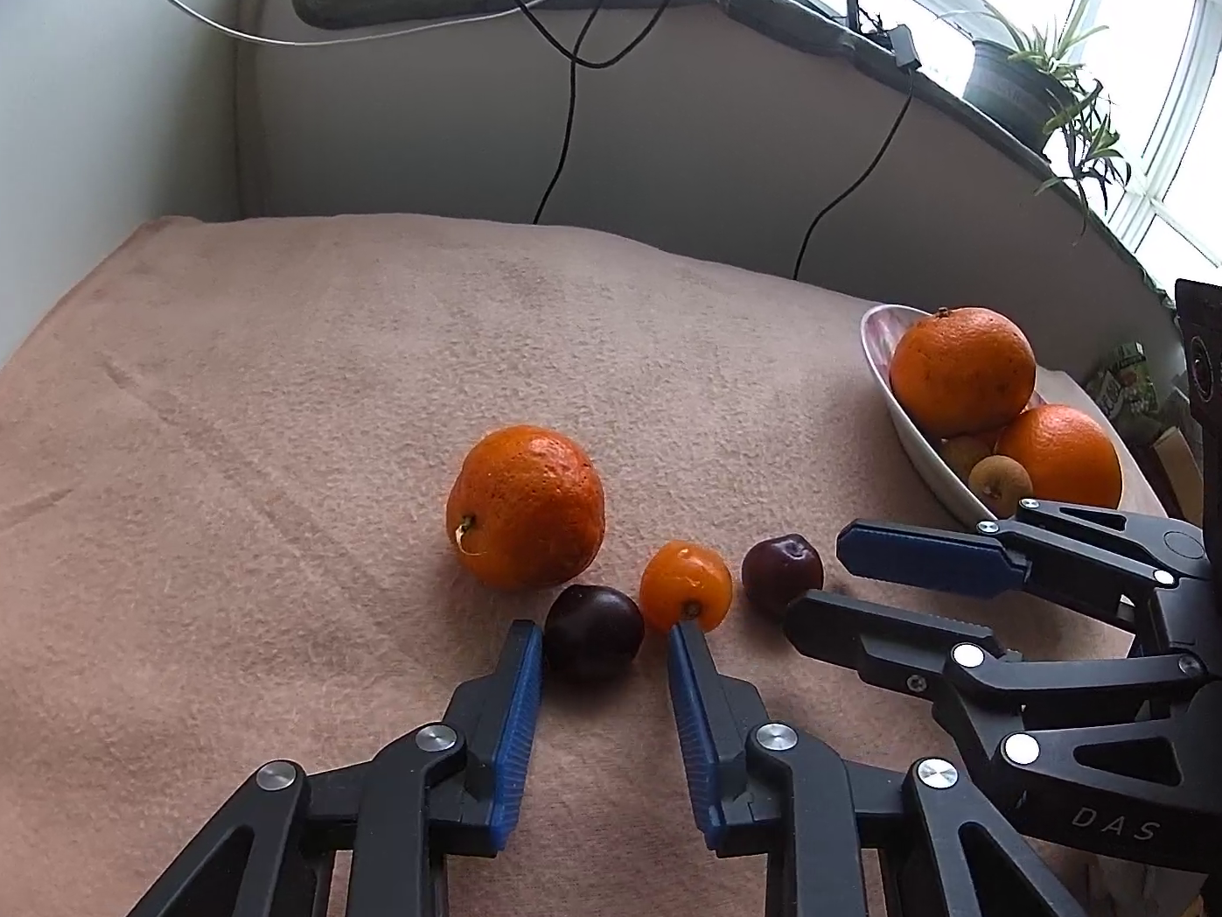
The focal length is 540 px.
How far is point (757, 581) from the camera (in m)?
0.14
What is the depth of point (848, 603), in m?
0.12
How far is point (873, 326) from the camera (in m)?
0.23
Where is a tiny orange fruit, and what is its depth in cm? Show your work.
Position in the image: (687, 581)
Opposite edges: (639, 586), (732, 586)
Span in the image = 732 - 639 = 93 px
Physical span ≈ 2.3 cm
Depth = focal length * physical span / span in the image = 540 * 2.3 / 93 = 13.4 cm
